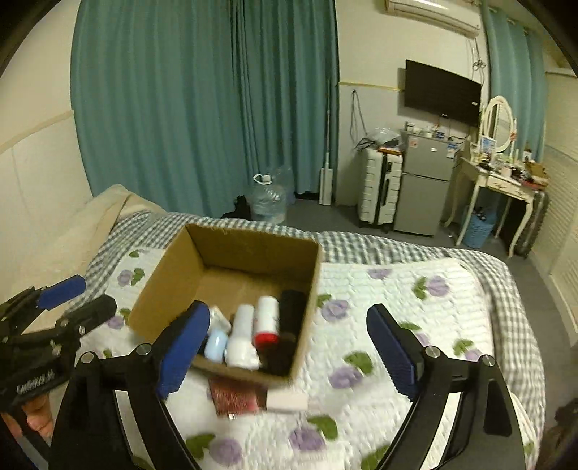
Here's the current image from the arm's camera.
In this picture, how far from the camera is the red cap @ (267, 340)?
Around 27.2 cm.

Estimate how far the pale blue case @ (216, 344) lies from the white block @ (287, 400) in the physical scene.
Straight line: 12.1 cm.

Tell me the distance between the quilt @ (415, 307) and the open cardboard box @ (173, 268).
They're about 40.0 cm apart.

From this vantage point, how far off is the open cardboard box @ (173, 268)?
The depth is 31.3 cm.

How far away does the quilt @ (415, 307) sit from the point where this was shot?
About 32.2 cm.

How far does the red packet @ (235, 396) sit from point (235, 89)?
It's about 220.3 cm.

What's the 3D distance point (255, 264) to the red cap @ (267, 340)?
Around 13.6 cm.

